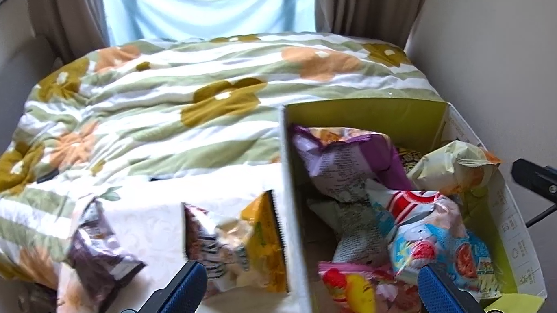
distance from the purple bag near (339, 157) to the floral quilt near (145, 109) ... 81.3 cm
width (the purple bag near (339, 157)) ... 10.7 cm
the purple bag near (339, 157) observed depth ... 23.1 cm
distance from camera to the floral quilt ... 70.0 cm
